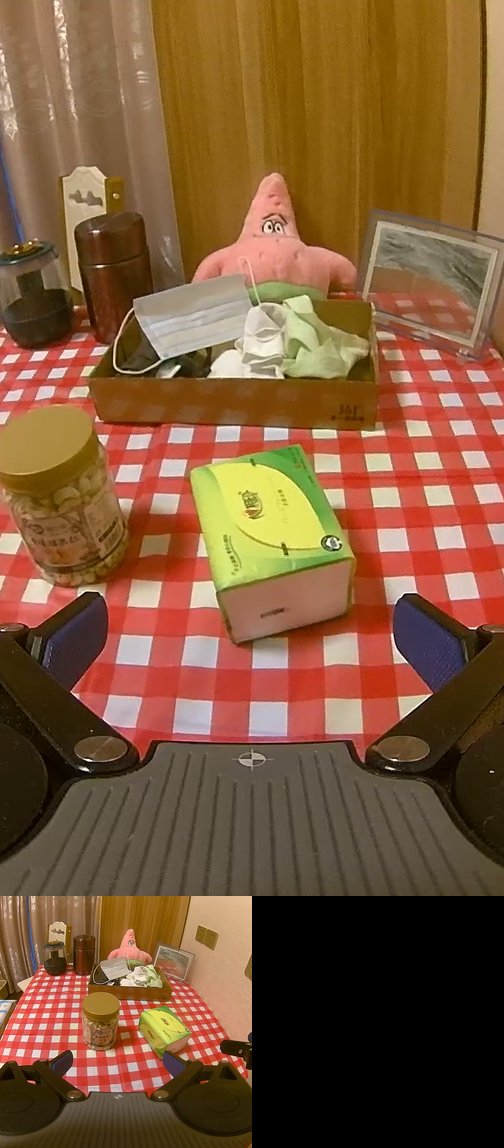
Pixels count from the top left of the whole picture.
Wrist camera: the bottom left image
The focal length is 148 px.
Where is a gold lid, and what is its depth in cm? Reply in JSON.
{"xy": [101, 1004], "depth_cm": 35.1}
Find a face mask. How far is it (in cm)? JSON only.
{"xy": [115, 969], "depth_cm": 62.8}
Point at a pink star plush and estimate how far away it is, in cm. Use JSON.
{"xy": [131, 950], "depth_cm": 67.9}
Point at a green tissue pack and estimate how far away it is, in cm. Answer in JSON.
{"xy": [163, 1028], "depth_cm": 37.2}
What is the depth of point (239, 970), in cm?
40.0
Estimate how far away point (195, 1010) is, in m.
0.579
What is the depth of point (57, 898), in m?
1.064
